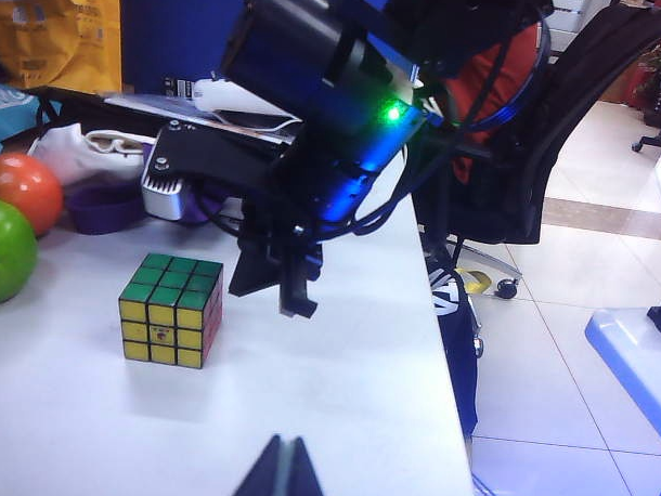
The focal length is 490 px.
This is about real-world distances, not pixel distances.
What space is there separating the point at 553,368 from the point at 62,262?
5.094ft

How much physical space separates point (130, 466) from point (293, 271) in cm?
15.1

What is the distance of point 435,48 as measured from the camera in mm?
246

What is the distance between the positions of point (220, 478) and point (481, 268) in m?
1.71

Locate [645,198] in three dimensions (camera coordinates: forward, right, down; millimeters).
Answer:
(2876, 1840, -289)

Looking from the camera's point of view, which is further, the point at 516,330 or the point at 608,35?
the point at 516,330

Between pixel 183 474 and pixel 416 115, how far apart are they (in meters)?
0.25

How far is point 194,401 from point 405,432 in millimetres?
148

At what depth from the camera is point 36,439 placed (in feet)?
0.98

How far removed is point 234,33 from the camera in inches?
9.32

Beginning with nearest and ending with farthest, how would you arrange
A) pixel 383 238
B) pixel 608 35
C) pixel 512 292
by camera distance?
pixel 383 238
pixel 608 35
pixel 512 292

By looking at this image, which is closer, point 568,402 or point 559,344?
point 568,402

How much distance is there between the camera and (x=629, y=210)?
8.884 ft

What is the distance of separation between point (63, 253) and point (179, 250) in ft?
0.33

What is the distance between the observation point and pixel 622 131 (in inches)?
158.27

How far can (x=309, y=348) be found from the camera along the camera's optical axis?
0.40m

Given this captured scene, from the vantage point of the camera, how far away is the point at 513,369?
61.68 inches

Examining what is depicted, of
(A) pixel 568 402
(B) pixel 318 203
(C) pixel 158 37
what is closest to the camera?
(B) pixel 318 203

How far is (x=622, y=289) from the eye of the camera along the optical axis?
2049mm

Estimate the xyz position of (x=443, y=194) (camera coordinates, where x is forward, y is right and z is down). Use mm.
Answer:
(1280, 295, -140)

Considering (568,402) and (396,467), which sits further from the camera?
(568,402)

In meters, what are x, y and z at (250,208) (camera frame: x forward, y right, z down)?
(0.321, -0.052, -0.026)

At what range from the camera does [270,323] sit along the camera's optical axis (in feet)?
1.36
